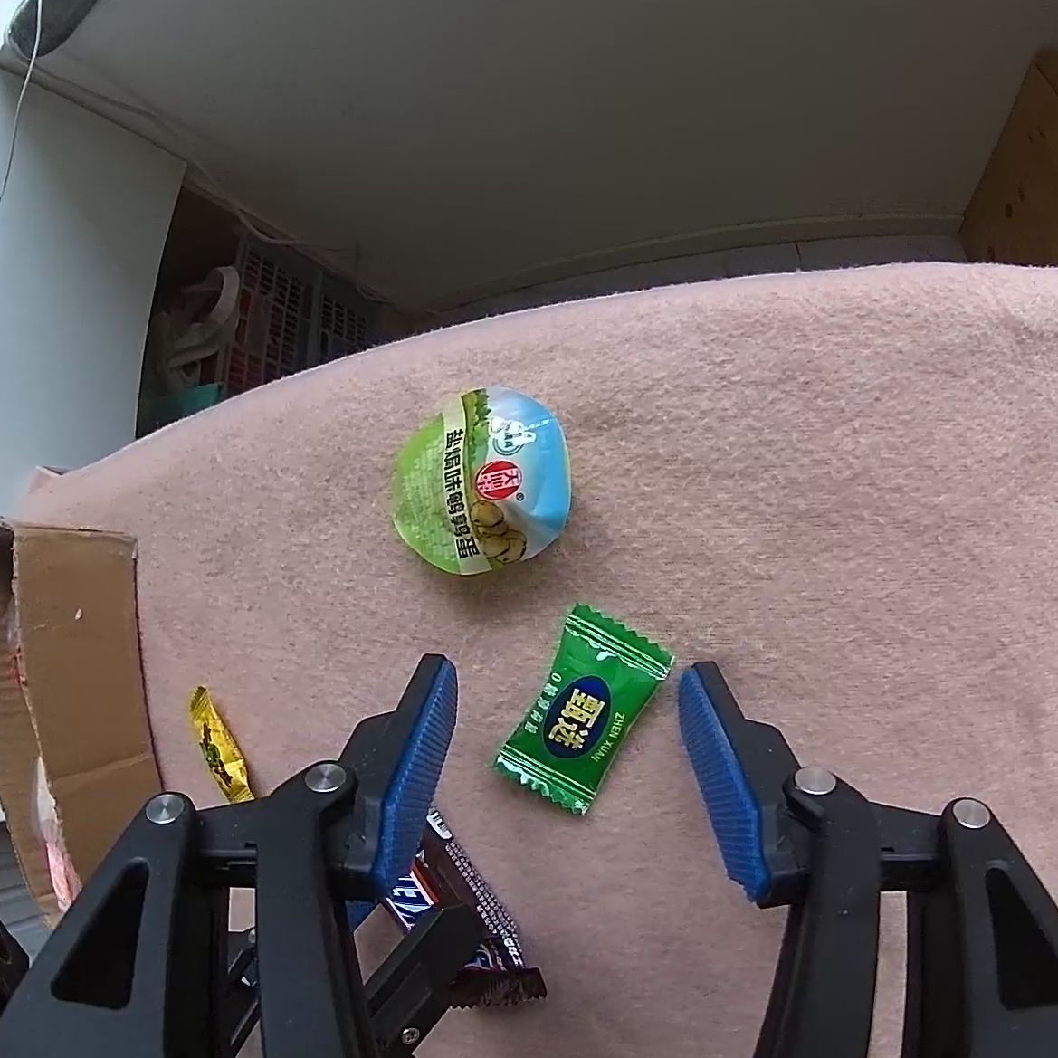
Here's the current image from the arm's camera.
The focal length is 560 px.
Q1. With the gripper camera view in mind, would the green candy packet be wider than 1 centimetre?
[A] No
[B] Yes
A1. B

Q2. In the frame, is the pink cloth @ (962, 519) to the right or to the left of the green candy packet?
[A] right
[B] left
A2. A

